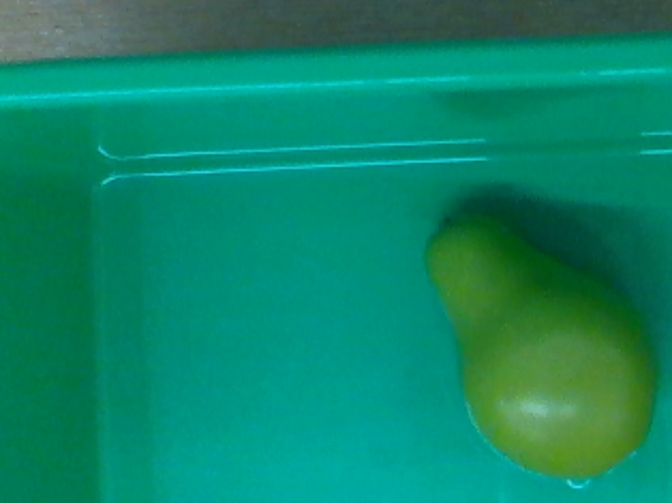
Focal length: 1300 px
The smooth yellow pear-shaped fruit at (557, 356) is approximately 6.0 centimeters in width.
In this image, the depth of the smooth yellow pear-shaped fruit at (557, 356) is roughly 41.5 centimeters.
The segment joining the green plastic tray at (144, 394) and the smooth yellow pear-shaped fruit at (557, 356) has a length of 16.1 centimeters.
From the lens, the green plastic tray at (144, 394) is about 47.8 centimeters away.
